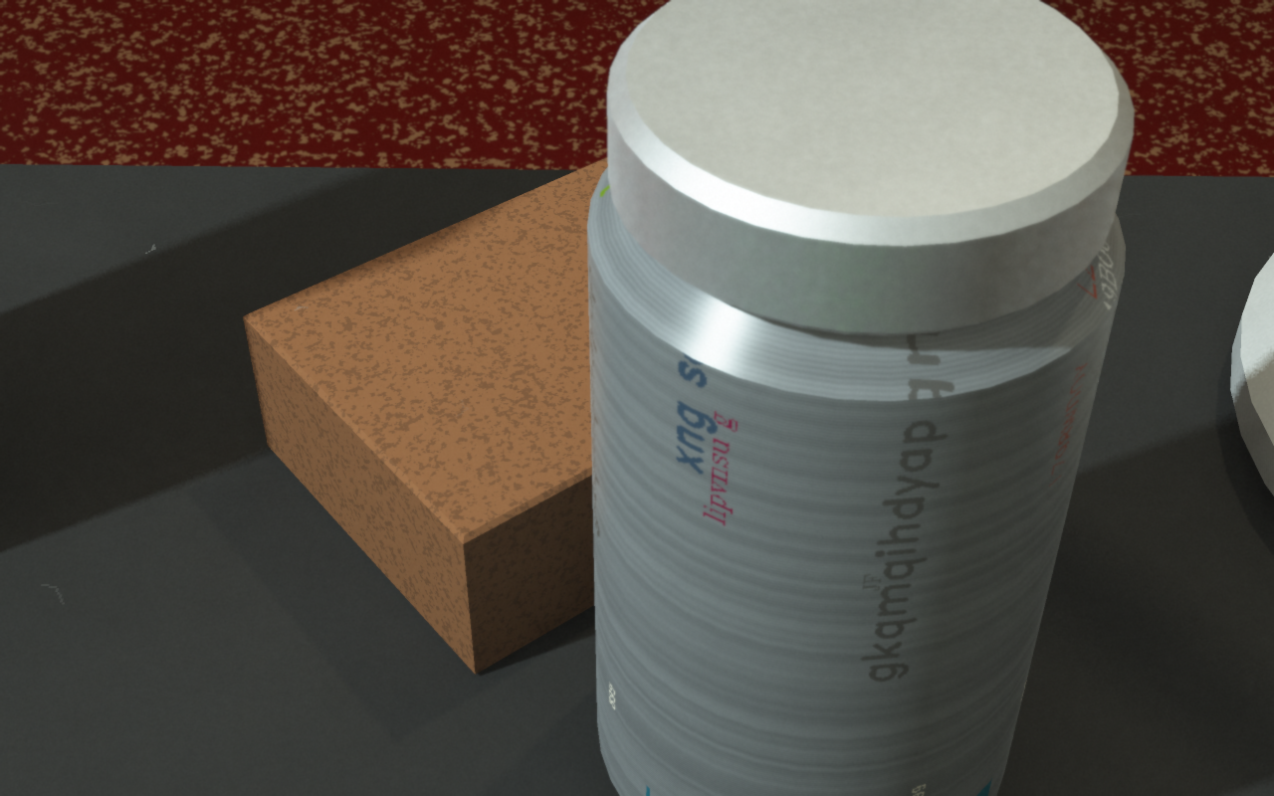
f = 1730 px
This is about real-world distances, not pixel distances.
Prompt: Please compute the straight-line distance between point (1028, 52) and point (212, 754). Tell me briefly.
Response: About 0.160 m apart.

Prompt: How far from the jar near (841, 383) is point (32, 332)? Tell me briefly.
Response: Just about 0.214 m.

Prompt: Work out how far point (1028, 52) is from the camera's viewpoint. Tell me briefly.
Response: Approximately 0.191 m.

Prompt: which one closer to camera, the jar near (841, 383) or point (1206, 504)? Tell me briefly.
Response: The jar near (841, 383) is closer to the camera.

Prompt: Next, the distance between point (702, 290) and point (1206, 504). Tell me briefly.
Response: 0.159 m

